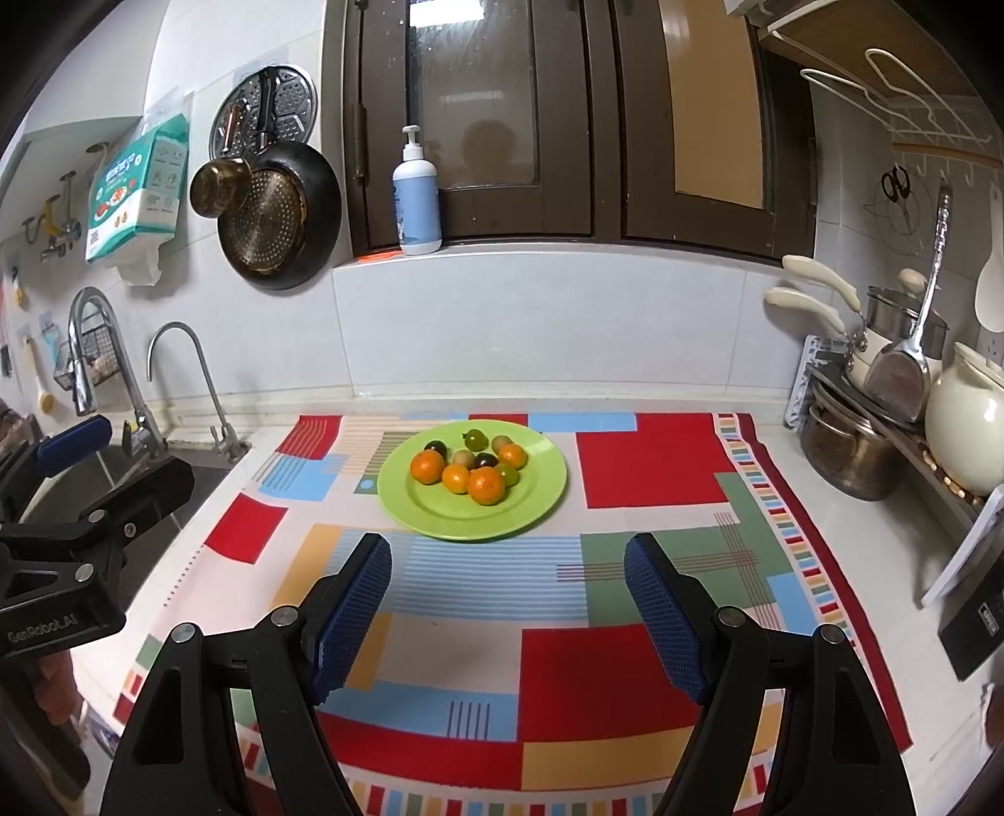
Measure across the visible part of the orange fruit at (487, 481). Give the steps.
Real size ≈ 4.0 cm
Edge pixels: (487, 467), (487, 505)
Size in the image = 505 − 467 = 38 px
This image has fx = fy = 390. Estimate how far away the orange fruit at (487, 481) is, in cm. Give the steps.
Depth = focal length × real size / size in the image = 390 × 4.0 / 38 = 41.1 cm
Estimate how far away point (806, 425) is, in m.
0.468
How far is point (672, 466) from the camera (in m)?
0.463
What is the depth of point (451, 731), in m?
0.211
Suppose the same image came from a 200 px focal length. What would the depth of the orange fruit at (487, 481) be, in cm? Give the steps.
Depth = focal length × real size / size in the image = 200 × 4.0 / 38 = 21.1 cm
